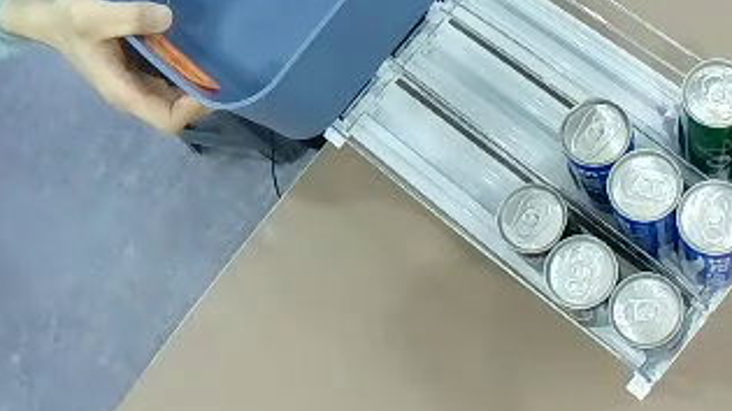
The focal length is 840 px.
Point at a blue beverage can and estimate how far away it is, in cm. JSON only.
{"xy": [644, 179], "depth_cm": 56.1}
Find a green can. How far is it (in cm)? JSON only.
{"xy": [716, 87], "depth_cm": 56.8}
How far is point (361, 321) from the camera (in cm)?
73.2
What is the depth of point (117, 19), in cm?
51.0
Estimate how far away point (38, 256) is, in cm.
188.8
